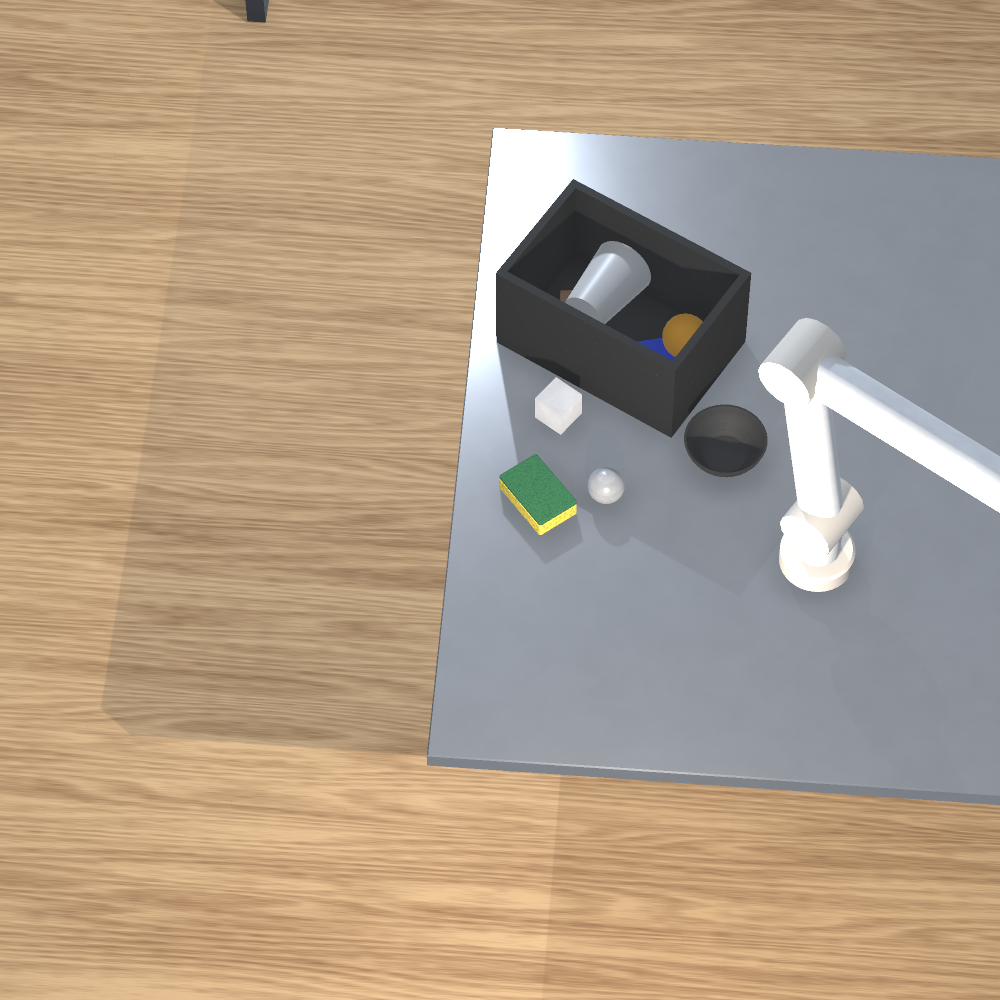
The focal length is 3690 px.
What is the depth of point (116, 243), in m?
6.447
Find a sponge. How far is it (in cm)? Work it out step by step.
Pixel: (538, 494)
Endpoints: (514, 466), (561, 522)
Size in the image = sqrt((561 - 514)^2 + (522 - 466)^2) = 73 px
True size ≈ 10.7 cm
Depth = focal length * true size / size in the image = 3690 * 10.7 / 73 = 540.9 cm
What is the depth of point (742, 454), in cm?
523.5
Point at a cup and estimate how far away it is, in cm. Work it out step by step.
Pixel: (610, 281)
Endpoints: (586, 268), (634, 297)
Size in the image = sqrt((634 - 586)^2 + (297 - 268)^2) = 56 px
True size ≈ 8.0 cm
Depth = focal length * true size / size in the image = 3690 * 8.0 / 56 = 527.1 cm
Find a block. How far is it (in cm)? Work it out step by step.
Pixel: (558, 405)
Endpoints: (545, 424), (571, 387)
Size in the image = sqrt((571 - 545)^2 + (424 - 387)^2) = 45 px
True size ≈ 6.4 cm
Depth = focal length * true size / size in the image = 3690 * 6.4 / 45 = 524.8 cm
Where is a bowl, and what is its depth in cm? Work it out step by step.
Pixel: (725, 440)
Endpoints: (684, 440), (767, 440)
Size in the image = 767 - 684 = 83 px
True size ≈ 11.7 cm
Depth = focal length * true size / size in the image = 3690 * 11.7 / 83 = 520.2 cm
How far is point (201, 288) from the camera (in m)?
6.394
